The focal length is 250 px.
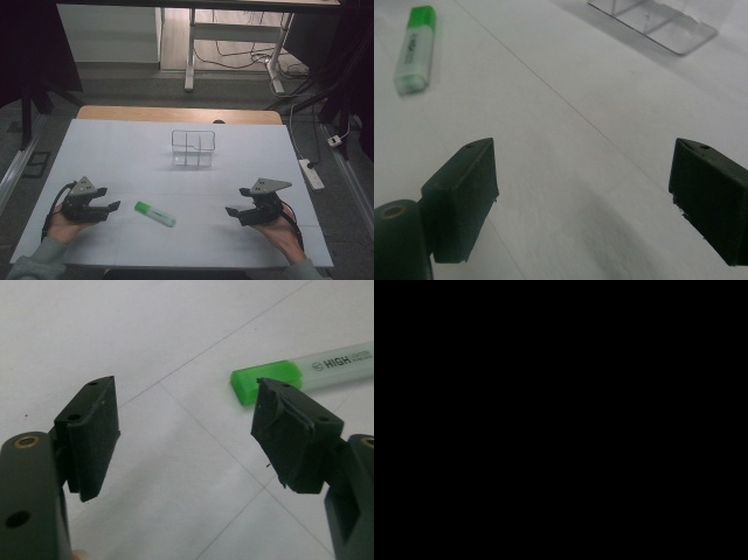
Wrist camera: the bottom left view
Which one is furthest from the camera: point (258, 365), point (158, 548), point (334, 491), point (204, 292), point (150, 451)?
point (204, 292)

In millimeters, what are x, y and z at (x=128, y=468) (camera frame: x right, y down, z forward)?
(-33, 27, 141)

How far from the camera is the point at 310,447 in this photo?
81 millimetres

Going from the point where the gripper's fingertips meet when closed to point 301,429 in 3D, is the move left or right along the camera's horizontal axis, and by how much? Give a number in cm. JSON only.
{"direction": "right", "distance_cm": 3.9}

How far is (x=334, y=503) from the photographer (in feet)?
0.244

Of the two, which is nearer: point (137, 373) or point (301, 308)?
point (137, 373)

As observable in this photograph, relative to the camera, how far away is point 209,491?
0.140 m

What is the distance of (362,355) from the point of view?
0.594ft

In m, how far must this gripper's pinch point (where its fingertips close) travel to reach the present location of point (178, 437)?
0.048

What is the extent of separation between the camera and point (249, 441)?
158mm

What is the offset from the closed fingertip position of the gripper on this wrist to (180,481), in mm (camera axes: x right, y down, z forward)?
(-1, 39, 34)

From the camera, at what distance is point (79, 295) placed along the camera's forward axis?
0.665 ft

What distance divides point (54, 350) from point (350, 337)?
23.0 cm

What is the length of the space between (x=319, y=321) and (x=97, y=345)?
183 mm

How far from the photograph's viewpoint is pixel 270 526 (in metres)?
0.136

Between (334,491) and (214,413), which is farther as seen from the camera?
(214,413)

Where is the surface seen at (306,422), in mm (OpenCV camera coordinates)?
(37, 1, 82)

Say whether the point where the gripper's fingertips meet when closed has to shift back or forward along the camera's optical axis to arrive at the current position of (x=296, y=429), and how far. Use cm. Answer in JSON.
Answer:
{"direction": "back", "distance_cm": 2.1}

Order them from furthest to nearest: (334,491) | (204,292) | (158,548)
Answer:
(204,292) → (158,548) → (334,491)

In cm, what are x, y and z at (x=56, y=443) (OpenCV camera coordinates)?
(-4.1, 0.7, 7.8)

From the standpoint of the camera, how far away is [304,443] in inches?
3.23

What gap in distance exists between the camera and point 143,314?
20.1cm

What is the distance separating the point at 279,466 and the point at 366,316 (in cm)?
20.8

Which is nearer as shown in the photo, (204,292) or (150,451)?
(150,451)

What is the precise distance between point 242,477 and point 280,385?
0.063 metres

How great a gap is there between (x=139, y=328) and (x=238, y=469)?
127 mm
